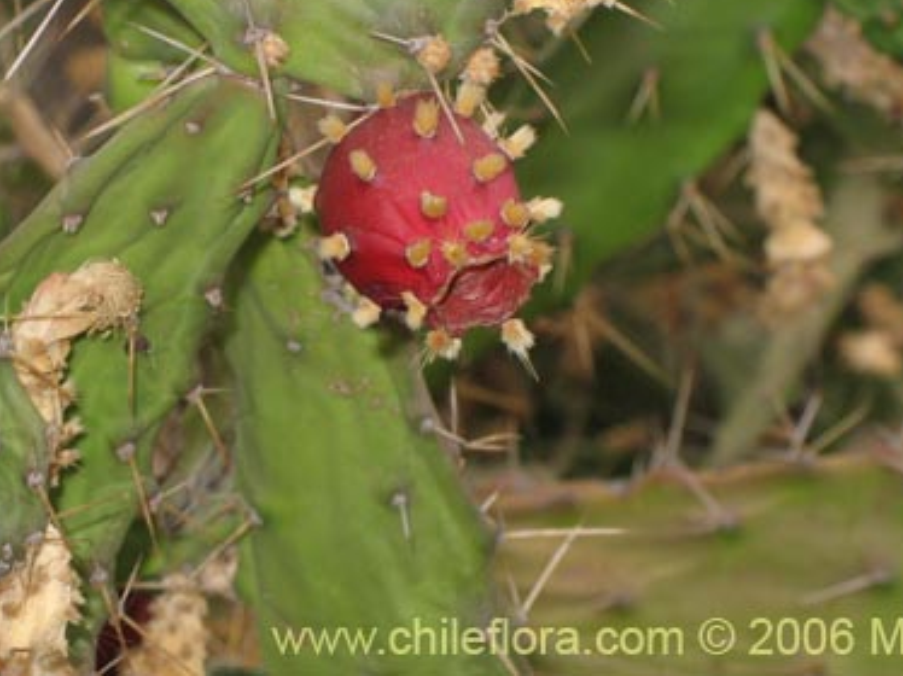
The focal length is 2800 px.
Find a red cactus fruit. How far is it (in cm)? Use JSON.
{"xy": [428, 218], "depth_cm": 44.4}
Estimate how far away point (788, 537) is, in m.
0.58
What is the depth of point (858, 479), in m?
0.58
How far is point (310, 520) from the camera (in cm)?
50.0
